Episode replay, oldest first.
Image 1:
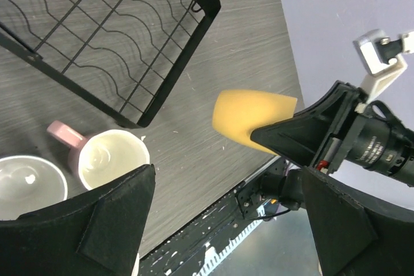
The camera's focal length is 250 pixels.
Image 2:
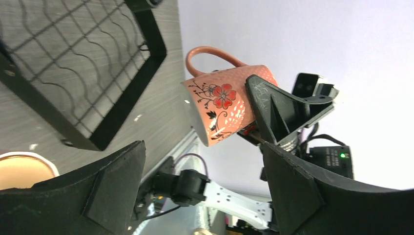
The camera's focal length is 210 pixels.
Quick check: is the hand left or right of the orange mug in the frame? left
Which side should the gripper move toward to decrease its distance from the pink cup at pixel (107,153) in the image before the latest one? left
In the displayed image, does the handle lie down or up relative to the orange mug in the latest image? up
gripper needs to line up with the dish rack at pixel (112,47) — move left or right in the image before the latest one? left
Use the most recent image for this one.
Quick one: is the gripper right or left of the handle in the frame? left
